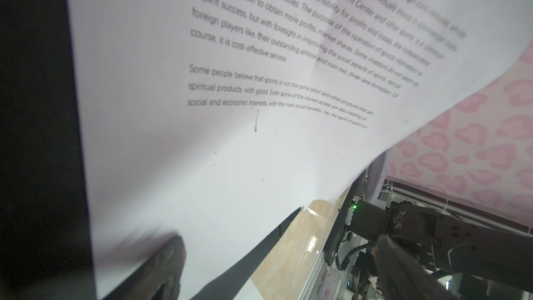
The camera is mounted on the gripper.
How far off is the sheet located at (258,71) from the hand's fingertips?
a) 160 millimetres b) 317 millimetres c) 81 millimetres
Answer:
c
